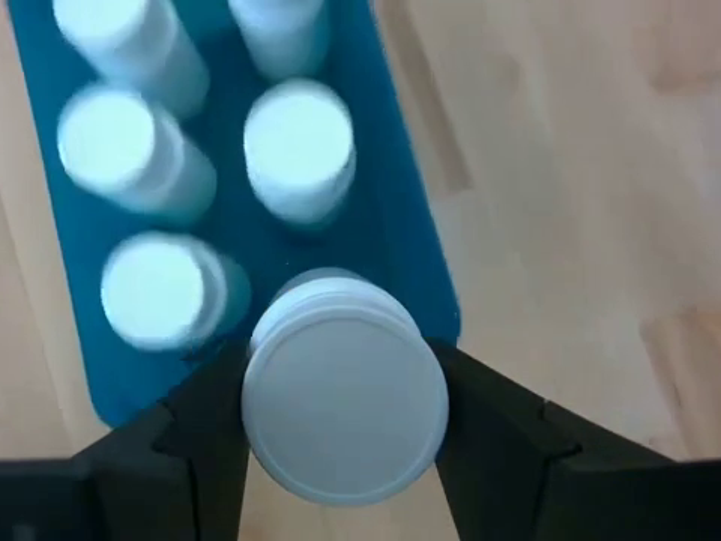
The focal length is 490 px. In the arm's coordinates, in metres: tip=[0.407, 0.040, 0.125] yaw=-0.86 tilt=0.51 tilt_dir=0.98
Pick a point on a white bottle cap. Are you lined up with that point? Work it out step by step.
White bottle cap: at (299, 140)
Where the gripper would land: (337, 360)
Error right in the picture ~ -0.014 m
Error up in the picture ~ 0.068 m
Picture right, in the arm's axes = (cos(yaw), sin(yaw)) = (cos(-0.86), sin(-0.86)) = (0.652, -0.758)
Picture up, in the arm's axes = (-sin(yaw), cos(yaw)) = (0.758, 0.652)
Move = error right * picture right + error up * picture up = -0.014 * (0.652, -0.758) + 0.068 * (0.758, 0.652) = (0.042, 0.055) m
New position = tip + move = (0.407, 0.040) + (0.042, 0.055) = (0.449, 0.095) m
Distance to move = sqrt(0.042**2 + 0.055**2) = 0.069 m
Lined up (within 0.02 m)? 0.069 >= 0.02, so no
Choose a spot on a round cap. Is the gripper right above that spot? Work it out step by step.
Round cap: at (343, 391)
Where the gripper would land: (337, 360)
Error right in the picture ~ 0.002 m
Error up in the picture ~ -0.005 m
Picture right, in the arm's axes = (cos(yaw), sin(yaw)) = (cos(-0.86), sin(-0.86)) = (0.652, -0.758)
Picture up, in the arm's axes = (-sin(yaw), cos(yaw)) = (0.758, 0.652)
Move = error right * picture right + error up * picture up = 0.002 * (0.652, -0.758) + (-0.005) * (0.758, 0.652) = (-0.002, -0.005) m
New position = tip + move = (0.407, 0.040) + (-0.002, -0.005) = (0.405, 0.035) m
Distance to move = sqrt((-0.002)**2 + (-0.005)**2) = 0.005 m
Lined up (within 0.02 m)? 0.005 < 0.02, so yes
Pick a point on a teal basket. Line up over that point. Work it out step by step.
Teal basket: at (380, 242)
Where the gripper would land: (337, 360)
Error right in the picture ~ 0.013 m
Error up in the picture ~ 0.050 m
Picture right, in the arm's axes = (cos(yaw), sin(yaw)) = (cos(-0.86), sin(-0.86)) = (0.652, -0.758)
Picture up, in the arm's axes = (-sin(yaw), cos(yaw)) = (0.758, 0.652)
Move = error right * picture right + error up * picture up = 0.013 * (0.652, -0.758) + 0.050 * (0.758, 0.652) = (0.046, 0.023) m
New position = tip + move = (0.407, 0.040) + (0.046, 0.023) = (0.453, 0.063) m
Distance to move = sqrt(0.046**2 + 0.023**2) = 0.051 m
Lined up before the move (within 0.02 m)? 0.051 >= 0.02, so no
